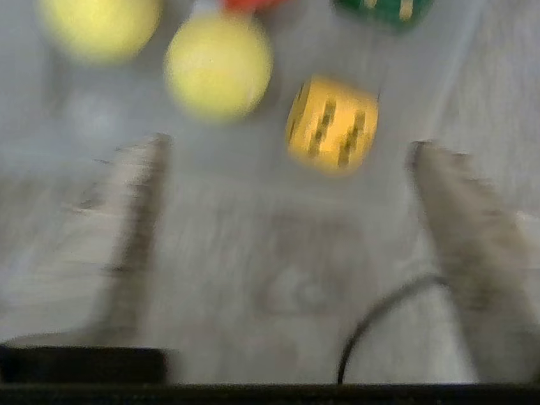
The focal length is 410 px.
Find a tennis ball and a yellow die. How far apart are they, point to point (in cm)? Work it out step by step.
Tennis ball: pixel (219, 54), depth ~ 24.1 cm
Yellow die: pixel (332, 116), depth ~ 26.5 cm
Difference across the image ~ 7.8 cm
Depth difference = 26.5 - 24.1 = 2.4 cm
Distance = sqrt(difference across the image**2 + depth difference**2) = sqrt(7.8**2 + 2.4**2) = 8.2 cm
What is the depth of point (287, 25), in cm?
28.9
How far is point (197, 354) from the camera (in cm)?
40.4
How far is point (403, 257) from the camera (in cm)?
36.8
